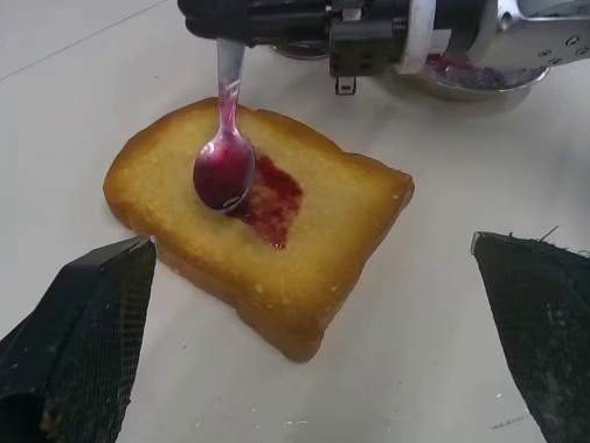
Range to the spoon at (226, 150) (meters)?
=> 0.201 m
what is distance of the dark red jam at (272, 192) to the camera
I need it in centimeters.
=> 22.2 cm
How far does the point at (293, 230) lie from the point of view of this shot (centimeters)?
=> 21.0 cm
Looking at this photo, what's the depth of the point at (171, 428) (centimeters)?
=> 17.6 cm
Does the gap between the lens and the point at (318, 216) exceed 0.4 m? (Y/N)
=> N
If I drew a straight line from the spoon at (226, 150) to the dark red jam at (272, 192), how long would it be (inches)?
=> 1.3 in
